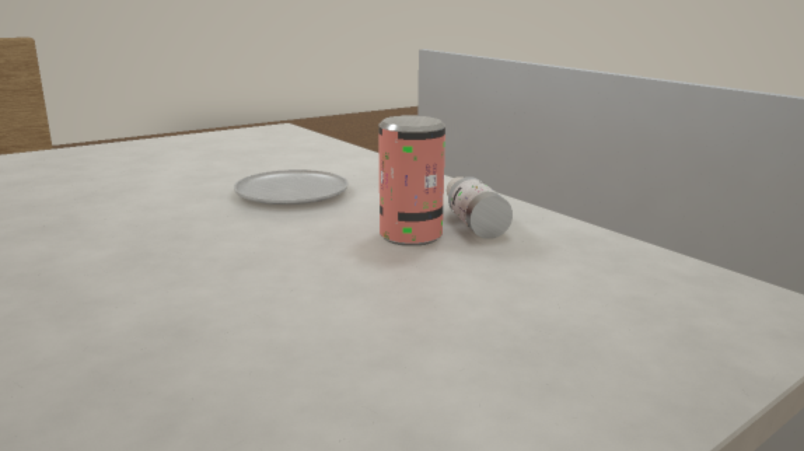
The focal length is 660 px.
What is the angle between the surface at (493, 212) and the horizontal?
Approximately 90°
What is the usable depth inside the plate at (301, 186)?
Approximately 0.009 m
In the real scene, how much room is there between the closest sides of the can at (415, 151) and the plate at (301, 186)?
Approximately 0.109 m
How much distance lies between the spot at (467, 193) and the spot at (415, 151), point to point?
Approximately 0.096 m
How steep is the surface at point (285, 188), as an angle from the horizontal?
Approximately 0°
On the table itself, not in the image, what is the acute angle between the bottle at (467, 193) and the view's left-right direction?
Approximately 76°
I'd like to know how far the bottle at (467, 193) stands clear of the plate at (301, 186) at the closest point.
Approximately 0.130 m
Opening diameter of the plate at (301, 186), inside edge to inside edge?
Approximately 0.134 m
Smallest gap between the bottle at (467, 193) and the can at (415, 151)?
Approximately 0.022 m
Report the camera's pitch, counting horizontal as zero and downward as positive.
Approximately 20°
